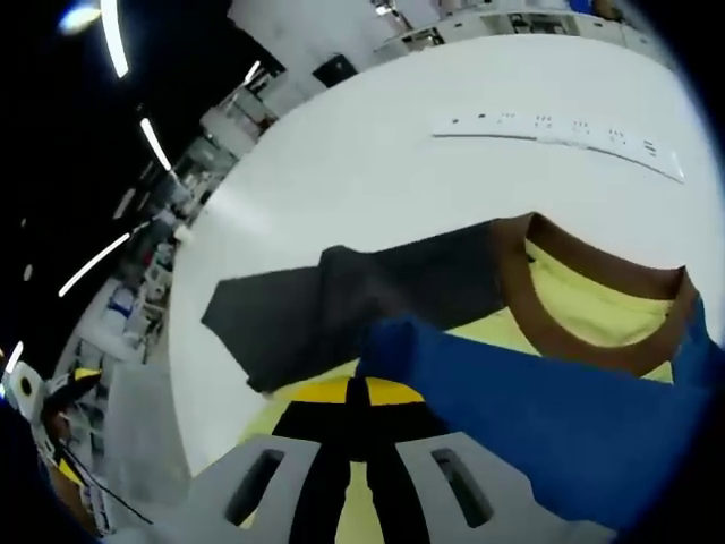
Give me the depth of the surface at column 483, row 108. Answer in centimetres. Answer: About 21.0 centimetres.
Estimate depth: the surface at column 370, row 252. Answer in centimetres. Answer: About 20.1 centimetres.
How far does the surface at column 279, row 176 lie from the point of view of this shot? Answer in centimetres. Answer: About 49.7 centimetres.
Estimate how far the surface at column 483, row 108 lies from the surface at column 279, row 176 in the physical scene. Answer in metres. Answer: About 0.437 metres.
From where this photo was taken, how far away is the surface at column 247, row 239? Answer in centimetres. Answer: About 40.7 centimetres.
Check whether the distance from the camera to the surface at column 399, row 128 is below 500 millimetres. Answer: Yes.
